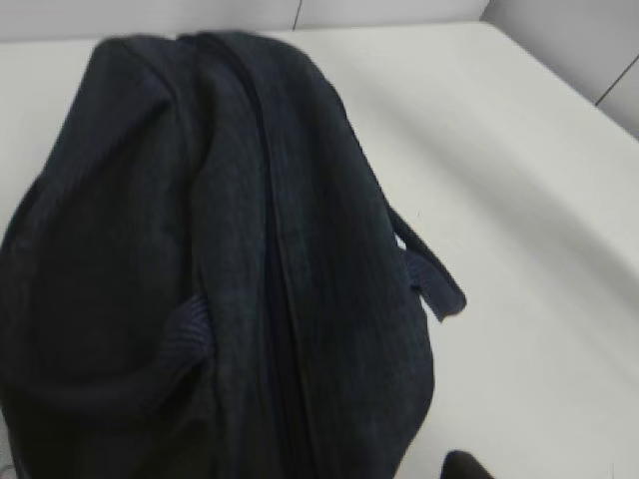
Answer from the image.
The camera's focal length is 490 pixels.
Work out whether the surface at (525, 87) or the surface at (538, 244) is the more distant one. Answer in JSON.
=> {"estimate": "surface at (525, 87)"}
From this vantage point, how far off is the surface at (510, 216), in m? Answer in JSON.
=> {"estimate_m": 0.458}
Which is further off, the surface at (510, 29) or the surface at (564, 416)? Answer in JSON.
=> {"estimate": "surface at (510, 29)"}
